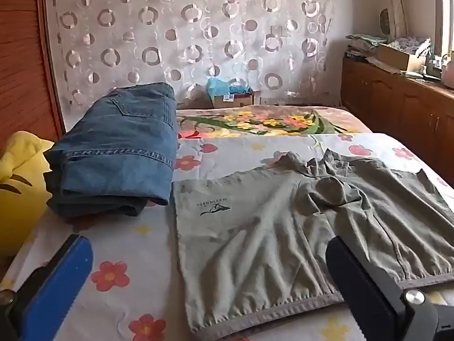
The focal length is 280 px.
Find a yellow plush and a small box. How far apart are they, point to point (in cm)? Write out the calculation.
Yellow plush: at (12, 199), depth ≈ 49.2 cm
Small box: at (239, 98), depth ≈ 201.0 cm
Difference across the image ≈ 83.0 cm
Depth difference = 201.0 − 49.2 = 151.8 cm
Total distance = √(difference across the image² + depth difference²) = √(83.0² + 151.8²) = 173.0 cm
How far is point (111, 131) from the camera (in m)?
0.374
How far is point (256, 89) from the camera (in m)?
2.186
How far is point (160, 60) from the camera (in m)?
2.031
